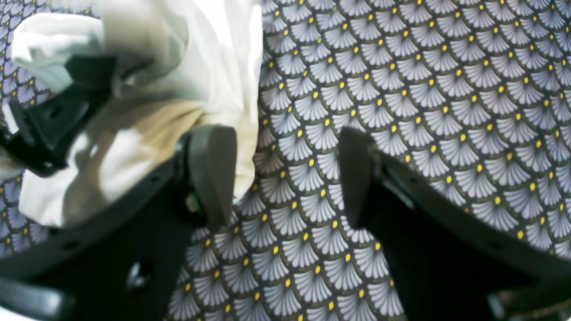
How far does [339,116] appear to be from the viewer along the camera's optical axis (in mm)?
226

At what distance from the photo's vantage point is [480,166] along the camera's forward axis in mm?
208

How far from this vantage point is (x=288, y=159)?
0.726ft

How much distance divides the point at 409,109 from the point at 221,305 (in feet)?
0.78

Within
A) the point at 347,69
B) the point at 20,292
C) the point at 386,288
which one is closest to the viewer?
the point at 20,292

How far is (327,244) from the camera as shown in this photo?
20.5 centimetres

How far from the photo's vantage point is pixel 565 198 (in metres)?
0.20

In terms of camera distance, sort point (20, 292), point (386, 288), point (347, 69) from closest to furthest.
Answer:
point (20, 292), point (386, 288), point (347, 69)

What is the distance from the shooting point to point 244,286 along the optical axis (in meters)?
0.20

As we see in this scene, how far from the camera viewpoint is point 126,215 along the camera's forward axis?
6.5 cm

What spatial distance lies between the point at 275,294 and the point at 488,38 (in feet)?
1.00

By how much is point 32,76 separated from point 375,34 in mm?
365

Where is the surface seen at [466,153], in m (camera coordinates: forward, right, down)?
(0.211, 0.156, -0.007)

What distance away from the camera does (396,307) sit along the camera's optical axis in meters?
0.19

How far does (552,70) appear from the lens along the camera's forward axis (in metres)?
0.22

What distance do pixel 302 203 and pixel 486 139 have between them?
17.0 cm

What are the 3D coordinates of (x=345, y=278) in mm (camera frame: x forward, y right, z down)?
(199, 49, 96)

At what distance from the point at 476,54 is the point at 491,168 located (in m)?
0.11

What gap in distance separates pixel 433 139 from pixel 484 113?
0.171 ft

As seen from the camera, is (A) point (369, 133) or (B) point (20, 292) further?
(A) point (369, 133)

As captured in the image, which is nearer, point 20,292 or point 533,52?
point 20,292

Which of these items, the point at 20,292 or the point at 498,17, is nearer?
the point at 20,292

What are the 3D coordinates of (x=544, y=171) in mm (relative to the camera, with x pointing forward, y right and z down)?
(201, 216, 9)
